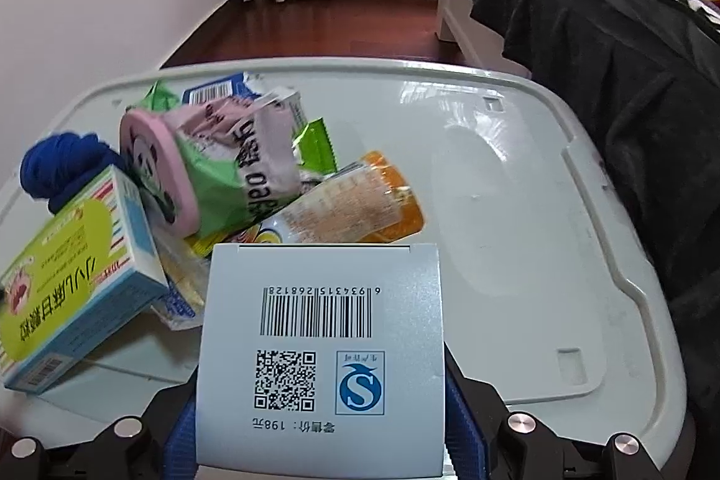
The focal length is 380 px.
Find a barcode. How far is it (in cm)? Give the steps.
Pixel: (318, 313)
Opposite edges: (262, 313), (371, 313)
Apparent span = 371 - 262 = 109 px
Real span ≈ 2.8 cm
Distance from the camera = focal length · real span / apparent span = 380 · 2.8 / 109 = 9.8 cm
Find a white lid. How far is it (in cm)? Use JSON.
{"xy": [510, 199], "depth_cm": 27.9}
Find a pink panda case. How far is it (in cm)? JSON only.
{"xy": [158, 174], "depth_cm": 19.6}
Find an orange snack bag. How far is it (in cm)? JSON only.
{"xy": [354, 205], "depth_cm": 20.2}
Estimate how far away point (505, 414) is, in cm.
8.0
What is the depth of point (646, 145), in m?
0.248
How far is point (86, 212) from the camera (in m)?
0.189
